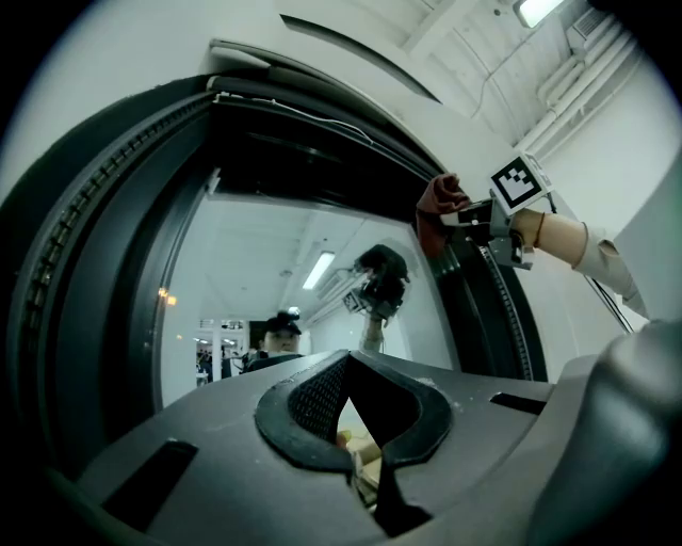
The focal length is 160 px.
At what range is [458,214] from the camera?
0.772 feet

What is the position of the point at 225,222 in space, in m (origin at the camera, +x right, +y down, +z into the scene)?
(-1.470, -0.615, 1.680)

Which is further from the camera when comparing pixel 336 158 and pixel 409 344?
pixel 409 344

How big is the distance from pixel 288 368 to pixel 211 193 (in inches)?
20.98

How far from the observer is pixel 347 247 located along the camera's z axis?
2.480m

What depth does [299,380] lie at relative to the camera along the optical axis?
6.2cm

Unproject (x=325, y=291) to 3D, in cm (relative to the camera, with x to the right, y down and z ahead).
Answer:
(-43.0, 44.0, 358.4)

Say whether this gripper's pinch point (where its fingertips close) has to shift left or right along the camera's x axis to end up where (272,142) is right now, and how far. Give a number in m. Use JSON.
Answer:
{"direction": "left", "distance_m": 0.164}

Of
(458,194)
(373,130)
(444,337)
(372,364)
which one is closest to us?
(372,364)

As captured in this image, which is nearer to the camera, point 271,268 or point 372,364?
point 372,364

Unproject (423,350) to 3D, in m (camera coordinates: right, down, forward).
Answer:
(0.297, 0.295, 0.538)

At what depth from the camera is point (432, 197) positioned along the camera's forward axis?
242 mm

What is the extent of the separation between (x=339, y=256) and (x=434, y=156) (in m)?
2.300

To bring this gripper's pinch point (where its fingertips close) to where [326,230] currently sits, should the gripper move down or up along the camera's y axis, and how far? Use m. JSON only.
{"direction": "up", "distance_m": 0.606}

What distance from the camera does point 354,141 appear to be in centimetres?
29.2

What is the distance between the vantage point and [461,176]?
0.458 meters

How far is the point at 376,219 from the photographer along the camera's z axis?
567mm

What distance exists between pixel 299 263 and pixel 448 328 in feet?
7.633

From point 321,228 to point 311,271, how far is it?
714 mm

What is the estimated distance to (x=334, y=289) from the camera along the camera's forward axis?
3.447 meters

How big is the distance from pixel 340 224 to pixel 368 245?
0.635 meters

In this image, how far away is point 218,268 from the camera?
2.399m

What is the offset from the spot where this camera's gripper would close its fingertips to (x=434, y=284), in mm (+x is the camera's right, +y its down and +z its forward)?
(290, -13, 386)

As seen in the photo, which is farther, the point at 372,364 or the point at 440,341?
the point at 440,341

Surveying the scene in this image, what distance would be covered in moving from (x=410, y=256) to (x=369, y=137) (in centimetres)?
44.0

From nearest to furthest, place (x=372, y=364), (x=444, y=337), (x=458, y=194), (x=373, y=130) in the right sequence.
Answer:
(x=372, y=364) → (x=458, y=194) → (x=373, y=130) → (x=444, y=337)

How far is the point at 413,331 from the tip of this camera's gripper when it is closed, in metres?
0.580
